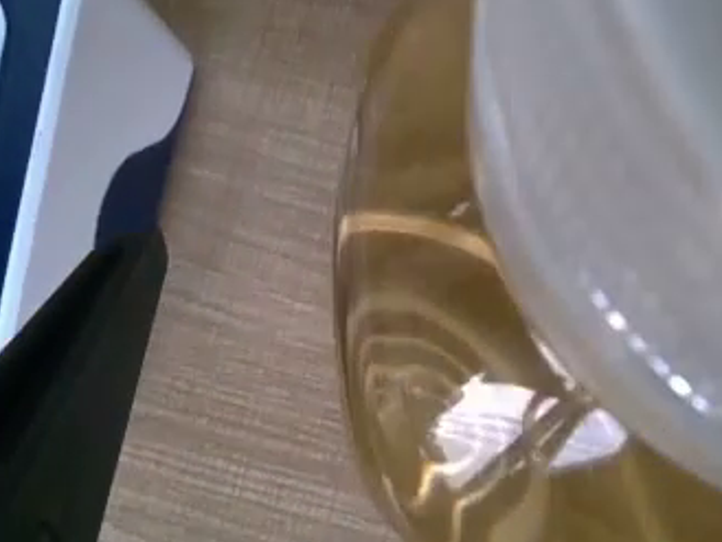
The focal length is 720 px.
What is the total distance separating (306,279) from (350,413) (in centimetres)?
3.8

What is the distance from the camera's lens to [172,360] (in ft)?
0.637

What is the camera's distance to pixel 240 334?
194 millimetres

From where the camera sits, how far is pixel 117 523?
0.187 meters

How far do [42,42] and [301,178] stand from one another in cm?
7.6

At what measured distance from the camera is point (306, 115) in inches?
8.01

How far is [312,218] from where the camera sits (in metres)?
0.198

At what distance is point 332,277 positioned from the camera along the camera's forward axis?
19.4cm

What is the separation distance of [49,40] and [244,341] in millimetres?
87

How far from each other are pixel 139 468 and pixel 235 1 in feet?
0.443

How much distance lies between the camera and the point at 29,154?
0.470 ft

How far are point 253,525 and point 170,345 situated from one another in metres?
0.052

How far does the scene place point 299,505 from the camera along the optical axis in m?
0.184

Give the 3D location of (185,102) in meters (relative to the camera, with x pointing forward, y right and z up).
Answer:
(0.207, -0.050, 0.048)

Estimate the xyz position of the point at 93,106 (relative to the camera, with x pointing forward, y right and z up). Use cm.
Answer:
(15.4, -5.6, 3.5)

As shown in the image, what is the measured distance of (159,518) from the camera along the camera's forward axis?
0.187 meters

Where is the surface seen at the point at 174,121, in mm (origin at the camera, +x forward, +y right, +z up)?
(192, -49, 40)
